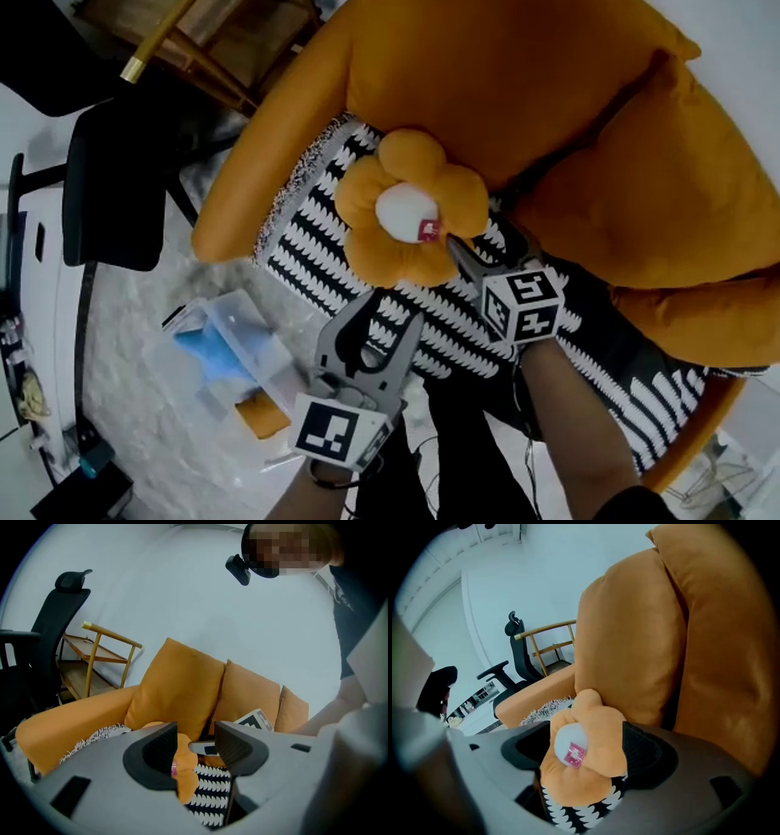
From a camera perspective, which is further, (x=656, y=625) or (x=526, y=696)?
(x=526, y=696)

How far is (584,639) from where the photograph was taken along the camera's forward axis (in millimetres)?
288

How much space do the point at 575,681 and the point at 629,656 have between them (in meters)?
0.272

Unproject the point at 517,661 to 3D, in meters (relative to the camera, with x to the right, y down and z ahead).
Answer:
(-0.686, -0.161, 0.811)

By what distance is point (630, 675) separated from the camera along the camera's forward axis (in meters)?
0.164

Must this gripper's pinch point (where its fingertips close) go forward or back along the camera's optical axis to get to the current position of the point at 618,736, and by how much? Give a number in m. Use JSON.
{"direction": "forward", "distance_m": 0.047}

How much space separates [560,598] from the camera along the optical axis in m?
0.599

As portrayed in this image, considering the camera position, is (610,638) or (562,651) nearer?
(610,638)

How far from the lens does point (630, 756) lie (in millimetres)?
62

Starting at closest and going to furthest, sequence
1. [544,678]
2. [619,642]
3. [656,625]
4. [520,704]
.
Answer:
[656,625] < [619,642] < [520,704] < [544,678]

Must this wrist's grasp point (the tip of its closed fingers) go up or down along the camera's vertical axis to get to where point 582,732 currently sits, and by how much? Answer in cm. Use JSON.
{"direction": "down", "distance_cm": 8.1}

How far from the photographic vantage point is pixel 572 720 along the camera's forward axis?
0.261 m

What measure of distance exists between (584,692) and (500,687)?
1.286m

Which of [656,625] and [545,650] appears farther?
[545,650]

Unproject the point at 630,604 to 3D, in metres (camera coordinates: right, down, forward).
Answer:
(0.085, -0.136, 0.134)

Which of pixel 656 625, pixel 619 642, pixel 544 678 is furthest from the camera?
pixel 544 678

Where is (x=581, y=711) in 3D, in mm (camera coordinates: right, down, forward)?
(-10, 95, 247)

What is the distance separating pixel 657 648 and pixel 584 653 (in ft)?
0.698

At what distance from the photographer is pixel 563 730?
0.239 meters

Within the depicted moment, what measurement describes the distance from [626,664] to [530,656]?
1173 mm

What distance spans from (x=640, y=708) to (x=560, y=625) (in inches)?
21.26

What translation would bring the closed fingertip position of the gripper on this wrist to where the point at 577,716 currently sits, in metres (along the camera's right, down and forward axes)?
(-0.015, 0.058, 0.144)

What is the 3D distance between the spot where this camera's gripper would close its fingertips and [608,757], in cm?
11.7

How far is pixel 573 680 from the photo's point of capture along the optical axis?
42.7 centimetres

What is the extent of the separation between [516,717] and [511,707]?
0.162ft

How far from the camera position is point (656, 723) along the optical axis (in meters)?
0.150

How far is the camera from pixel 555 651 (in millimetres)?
1129
